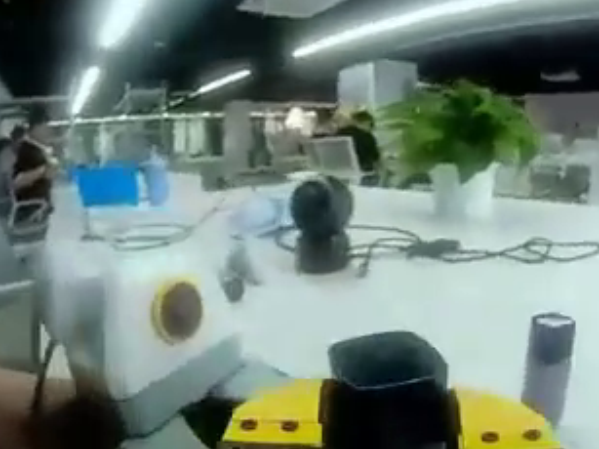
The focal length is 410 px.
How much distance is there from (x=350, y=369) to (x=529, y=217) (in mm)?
932

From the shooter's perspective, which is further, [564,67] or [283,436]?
[564,67]

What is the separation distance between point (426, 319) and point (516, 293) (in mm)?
129

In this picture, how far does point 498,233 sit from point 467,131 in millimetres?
218

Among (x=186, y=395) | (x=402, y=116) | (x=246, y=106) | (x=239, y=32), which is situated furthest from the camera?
(x=246, y=106)

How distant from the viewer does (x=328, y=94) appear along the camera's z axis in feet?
17.620

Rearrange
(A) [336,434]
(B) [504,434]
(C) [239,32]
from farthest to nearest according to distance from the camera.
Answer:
(C) [239,32] → (A) [336,434] → (B) [504,434]

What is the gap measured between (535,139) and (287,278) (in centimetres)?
60.2

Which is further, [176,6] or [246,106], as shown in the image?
[246,106]

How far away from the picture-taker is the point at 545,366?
0.670 feet

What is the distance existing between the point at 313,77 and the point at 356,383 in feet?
18.429

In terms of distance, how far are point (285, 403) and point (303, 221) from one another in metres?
0.500

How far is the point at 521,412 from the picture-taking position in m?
0.078

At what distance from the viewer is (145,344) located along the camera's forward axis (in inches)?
5.68

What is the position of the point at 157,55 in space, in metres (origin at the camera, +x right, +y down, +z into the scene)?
(-2.069, -2.198, 5.109)

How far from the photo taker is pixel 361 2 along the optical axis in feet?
12.871

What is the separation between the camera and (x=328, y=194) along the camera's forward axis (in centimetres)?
57.8

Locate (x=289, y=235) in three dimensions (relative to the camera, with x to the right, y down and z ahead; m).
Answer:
(-0.019, 0.021, 0.813)

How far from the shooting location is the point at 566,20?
3.367 m

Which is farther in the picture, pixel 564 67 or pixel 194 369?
pixel 564 67

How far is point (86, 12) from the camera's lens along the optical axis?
3609 mm

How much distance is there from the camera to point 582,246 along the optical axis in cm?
58.1

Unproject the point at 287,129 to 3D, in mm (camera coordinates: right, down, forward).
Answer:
(-177, -1232, 5364)
